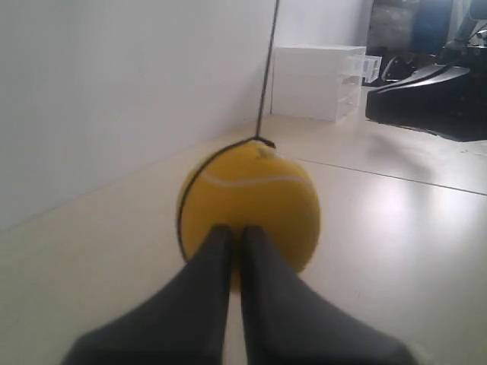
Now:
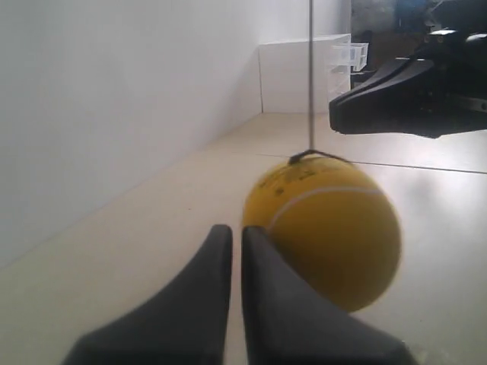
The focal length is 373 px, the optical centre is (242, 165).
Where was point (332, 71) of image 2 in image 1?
[343, 81]
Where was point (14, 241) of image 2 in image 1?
[21, 206]
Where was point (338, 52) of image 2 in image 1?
[352, 62]
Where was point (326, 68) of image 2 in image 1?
[339, 77]
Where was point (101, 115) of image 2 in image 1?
[117, 95]
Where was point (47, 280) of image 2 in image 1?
[49, 246]
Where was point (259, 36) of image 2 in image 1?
[276, 39]
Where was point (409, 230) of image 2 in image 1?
[402, 238]
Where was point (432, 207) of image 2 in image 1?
[427, 219]
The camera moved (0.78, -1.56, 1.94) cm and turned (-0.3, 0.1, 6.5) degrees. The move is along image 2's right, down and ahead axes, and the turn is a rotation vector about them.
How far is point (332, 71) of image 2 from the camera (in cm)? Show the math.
Same point in image 1: (343, 81)
Lens distortion: small
With the camera's turn undone = (343, 81) rotated by (0.3, -0.1, -6.5) degrees = (332, 68)
Disparity in y = 68 - 71 = -3 px, too small to triangulate
Depth ≈ 120.0 cm
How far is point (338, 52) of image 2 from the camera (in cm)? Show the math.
Same point in image 1: (352, 62)
Lens distortion: small
With the camera's turn undone = (352, 62) rotated by (0.3, -0.1, -6.5) degrees = (339, 48)
Disparity in y = 48 - 52 = -4 px, too small to triangulate
Depth ≈ 123.3 cm
